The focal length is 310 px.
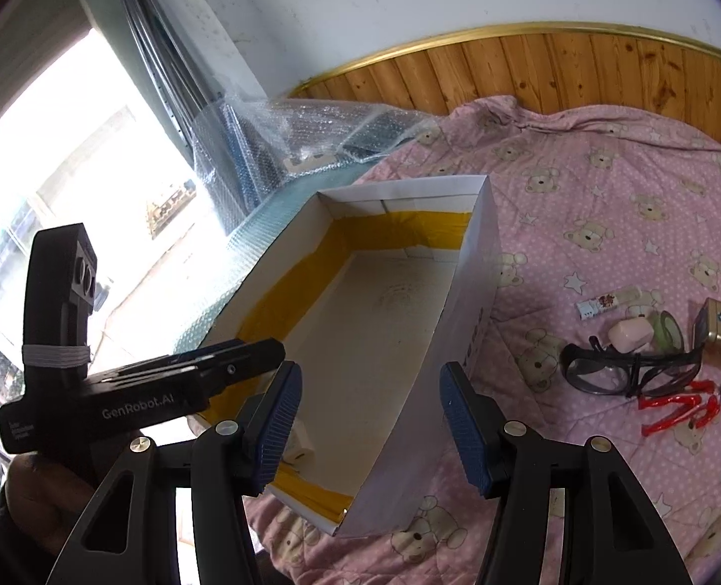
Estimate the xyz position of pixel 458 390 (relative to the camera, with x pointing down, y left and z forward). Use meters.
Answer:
(0.033, -0.033, 0.098)

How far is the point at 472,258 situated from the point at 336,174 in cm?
61.3

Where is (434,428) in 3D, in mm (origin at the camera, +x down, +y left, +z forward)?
(97, -52, 200)

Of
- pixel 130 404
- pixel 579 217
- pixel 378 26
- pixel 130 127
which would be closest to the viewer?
pixel 130 404

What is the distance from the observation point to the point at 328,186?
0.721 m

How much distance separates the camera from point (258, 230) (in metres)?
0.742

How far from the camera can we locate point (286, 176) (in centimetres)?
87.7

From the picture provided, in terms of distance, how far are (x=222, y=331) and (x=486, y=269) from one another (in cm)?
26.9

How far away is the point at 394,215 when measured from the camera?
359mm

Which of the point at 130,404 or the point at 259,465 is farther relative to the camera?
the point at 130,404

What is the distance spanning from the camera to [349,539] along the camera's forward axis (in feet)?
0.678

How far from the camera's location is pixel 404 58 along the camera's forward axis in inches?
22.19

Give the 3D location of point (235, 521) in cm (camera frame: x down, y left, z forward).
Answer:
(4.7, 2.6, 4.7)

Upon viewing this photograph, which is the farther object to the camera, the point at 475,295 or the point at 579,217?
the point at 579,217

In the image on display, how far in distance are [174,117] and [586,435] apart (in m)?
1.224

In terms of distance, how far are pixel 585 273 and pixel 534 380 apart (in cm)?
14.1

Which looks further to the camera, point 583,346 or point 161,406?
point 583,346

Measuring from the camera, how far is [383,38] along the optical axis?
0.548 m

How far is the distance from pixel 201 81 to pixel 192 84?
0.041 m

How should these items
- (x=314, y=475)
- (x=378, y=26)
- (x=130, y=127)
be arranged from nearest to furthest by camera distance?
(x=314, y=475), (x=378, y=26), (x=130, y=127)

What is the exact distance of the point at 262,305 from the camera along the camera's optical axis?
33.8cm

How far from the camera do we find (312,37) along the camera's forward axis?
0.641m

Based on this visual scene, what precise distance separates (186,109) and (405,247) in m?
0.912
